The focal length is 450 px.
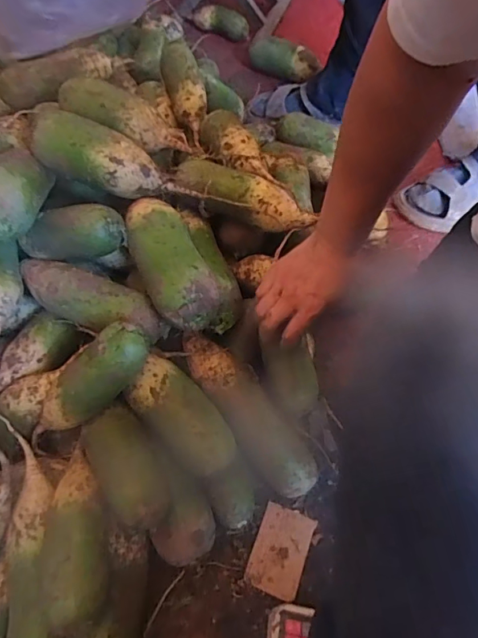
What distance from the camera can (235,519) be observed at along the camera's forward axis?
0.526 meters

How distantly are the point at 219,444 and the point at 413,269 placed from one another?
0.464 meters

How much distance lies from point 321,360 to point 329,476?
0.156 m

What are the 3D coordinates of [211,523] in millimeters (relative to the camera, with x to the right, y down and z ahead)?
(-31, 223, 503)

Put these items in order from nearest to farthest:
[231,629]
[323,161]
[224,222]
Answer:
1. [231,629]
2. [224,222]
3. [323,161]

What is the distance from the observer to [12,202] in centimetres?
48.6

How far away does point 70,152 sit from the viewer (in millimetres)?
528

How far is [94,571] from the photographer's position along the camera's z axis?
424 millimetres

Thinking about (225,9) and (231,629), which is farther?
(225,9)

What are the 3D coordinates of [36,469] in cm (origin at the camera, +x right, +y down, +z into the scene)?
(-22.0, 16.4, 50.0)

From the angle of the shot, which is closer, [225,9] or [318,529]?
[318,529]

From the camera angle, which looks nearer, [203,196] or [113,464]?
[113,464]

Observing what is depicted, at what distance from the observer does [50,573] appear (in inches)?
16.33

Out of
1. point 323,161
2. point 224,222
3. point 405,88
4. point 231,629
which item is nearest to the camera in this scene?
point 405,88

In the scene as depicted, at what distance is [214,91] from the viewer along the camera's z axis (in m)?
0.780

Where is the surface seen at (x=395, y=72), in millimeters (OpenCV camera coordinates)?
(113, -177, 321)

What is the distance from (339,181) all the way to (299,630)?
17.84 inches

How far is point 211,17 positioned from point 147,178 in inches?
29.15

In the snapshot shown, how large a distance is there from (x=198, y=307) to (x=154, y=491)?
187mm

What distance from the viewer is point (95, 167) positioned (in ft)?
1.765

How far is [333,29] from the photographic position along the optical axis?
1033 millimetres

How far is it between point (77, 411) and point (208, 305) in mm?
174

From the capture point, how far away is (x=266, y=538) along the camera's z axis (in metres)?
0.551
